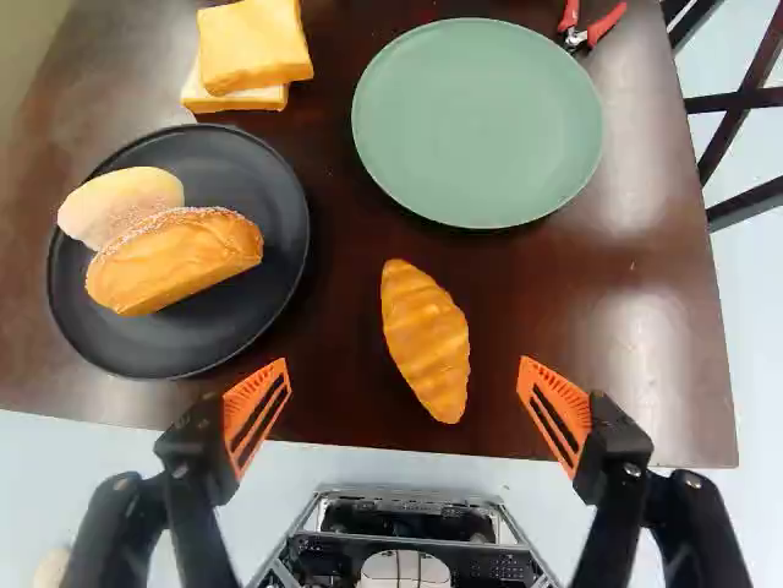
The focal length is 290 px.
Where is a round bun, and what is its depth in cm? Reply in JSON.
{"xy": [178, 251], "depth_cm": 22.8}
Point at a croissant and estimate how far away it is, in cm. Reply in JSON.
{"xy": [425, 327], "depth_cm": 22.5}
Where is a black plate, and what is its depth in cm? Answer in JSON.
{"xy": [226, 168], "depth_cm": 30.6}
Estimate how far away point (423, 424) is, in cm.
25.4
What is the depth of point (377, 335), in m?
0.271
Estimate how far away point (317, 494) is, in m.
0.859
